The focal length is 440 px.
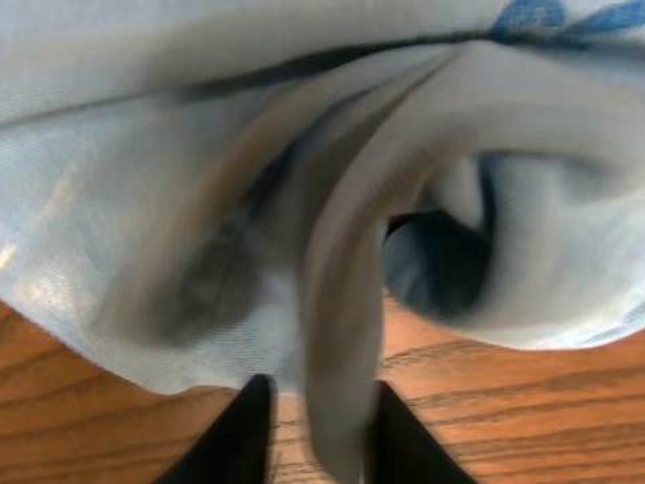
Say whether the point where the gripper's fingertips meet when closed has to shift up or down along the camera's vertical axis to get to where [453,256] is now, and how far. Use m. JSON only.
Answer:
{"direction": "up", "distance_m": 0.031}

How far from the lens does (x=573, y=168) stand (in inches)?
3.47

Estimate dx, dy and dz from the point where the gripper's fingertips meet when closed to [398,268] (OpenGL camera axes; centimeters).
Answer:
(1.9, 2.8, -0.9)

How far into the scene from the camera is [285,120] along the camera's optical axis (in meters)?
0.103

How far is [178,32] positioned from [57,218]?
0.056 m

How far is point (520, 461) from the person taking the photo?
0.142 m

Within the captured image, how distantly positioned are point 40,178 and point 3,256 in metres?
0.025

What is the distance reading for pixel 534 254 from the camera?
90 mm

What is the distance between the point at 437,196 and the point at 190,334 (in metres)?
0.076

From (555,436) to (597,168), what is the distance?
0.094m

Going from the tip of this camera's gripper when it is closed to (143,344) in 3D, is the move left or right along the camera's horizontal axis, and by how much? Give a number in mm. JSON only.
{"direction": "left", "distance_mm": 49}

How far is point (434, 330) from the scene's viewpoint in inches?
4.99

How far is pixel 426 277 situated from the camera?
10.2cm

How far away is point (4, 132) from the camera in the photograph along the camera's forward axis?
104 mm

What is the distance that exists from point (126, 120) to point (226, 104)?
0.025 m

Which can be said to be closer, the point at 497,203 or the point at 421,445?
the point at 421,445

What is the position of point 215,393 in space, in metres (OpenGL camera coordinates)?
(-0.033, -0.046, -0.133)

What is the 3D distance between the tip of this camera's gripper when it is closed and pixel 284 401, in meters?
0.042

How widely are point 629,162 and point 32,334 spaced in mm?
158

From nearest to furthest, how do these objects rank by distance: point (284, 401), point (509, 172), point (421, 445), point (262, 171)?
point (421, 445) < point (509, 172) < point (262, 171) < point (284, 401)

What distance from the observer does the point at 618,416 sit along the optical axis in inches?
5.38

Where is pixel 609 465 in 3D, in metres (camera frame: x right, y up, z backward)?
(0.095, -0.074, -0.142)

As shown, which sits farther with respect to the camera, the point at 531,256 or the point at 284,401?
the point at 284,401

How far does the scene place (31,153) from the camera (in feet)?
0.349

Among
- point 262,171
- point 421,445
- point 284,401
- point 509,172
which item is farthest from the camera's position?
point 284,401

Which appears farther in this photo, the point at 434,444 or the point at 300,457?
the point at 300,457

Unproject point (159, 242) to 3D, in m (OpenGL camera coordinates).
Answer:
(-0.042, 0.000, -0.113)
